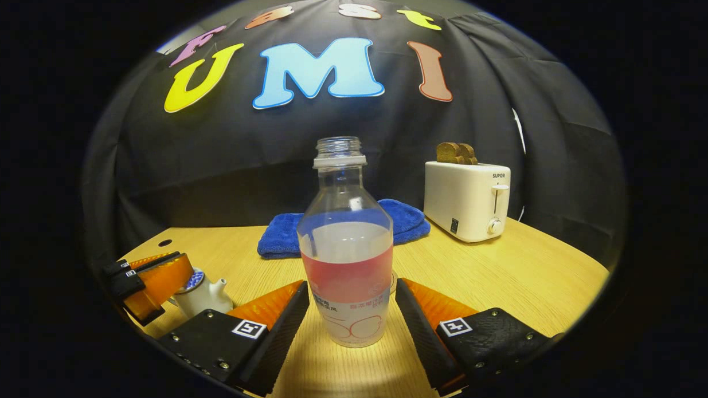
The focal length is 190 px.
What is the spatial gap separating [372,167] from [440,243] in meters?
0.279

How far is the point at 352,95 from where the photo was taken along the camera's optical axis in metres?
0.425

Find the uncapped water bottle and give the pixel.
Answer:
[346, 246]

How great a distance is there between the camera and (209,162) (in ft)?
1.320

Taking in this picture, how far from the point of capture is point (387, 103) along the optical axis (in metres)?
0.444

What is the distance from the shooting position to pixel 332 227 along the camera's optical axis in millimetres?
91

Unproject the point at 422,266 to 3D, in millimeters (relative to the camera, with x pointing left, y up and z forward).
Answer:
(-110, -120, 258)

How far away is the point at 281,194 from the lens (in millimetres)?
465

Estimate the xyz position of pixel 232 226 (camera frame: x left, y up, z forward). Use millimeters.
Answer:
(380, -95, 472)

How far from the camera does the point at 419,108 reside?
463 millimetres

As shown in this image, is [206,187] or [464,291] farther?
[206,187]

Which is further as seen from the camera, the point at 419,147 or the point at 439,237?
the point at 419,147

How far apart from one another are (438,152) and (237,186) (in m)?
0.544

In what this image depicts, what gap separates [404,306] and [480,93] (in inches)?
31.94

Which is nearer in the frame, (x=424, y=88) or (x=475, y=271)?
(x=475, y=271)

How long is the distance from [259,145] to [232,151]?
89 millimetres

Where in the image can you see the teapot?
(203,296)

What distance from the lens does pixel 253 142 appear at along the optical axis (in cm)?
41.4

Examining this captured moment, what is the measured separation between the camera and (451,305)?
85 millimetres
